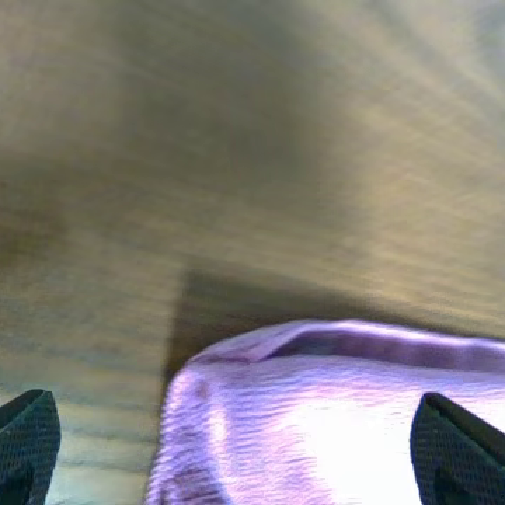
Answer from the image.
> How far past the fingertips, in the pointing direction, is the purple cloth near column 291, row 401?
Estimated 0.049 meters.
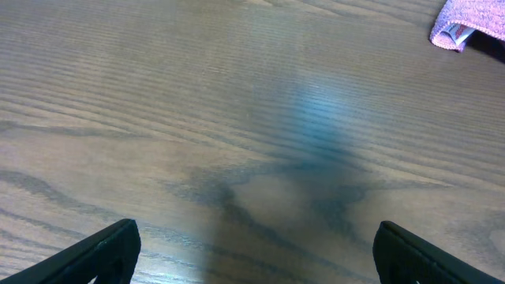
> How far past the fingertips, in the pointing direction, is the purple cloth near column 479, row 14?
Estimated 0.213 meters.
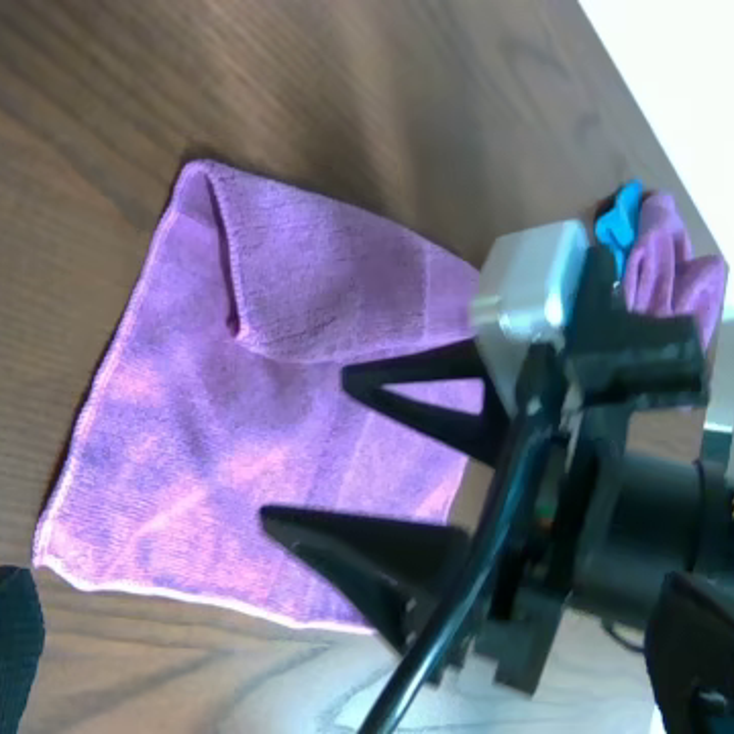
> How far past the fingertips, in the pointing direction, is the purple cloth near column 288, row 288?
Estimated 0.253 meters.
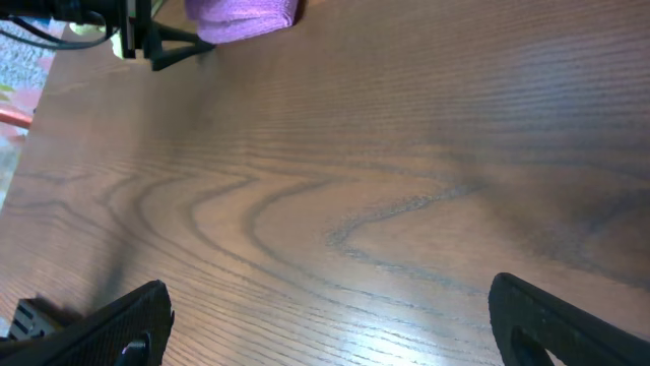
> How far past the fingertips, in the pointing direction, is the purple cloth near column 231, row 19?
Estimated 0.319 meters.
